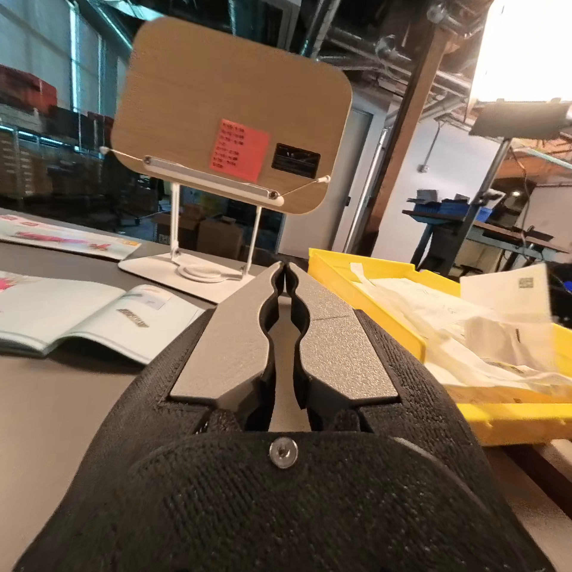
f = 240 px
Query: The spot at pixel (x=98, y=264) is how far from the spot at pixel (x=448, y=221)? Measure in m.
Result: 2.32
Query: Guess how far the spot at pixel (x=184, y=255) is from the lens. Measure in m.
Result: 0.50
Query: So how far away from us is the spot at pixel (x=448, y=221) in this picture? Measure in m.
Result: 1.96
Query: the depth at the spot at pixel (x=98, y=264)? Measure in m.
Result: 0.37
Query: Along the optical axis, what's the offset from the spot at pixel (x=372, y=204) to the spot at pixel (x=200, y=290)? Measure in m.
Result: -2.37
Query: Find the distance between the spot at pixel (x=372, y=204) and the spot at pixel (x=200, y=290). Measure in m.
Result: 2.78
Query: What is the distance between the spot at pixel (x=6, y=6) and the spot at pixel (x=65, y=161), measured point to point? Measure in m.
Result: 1.67
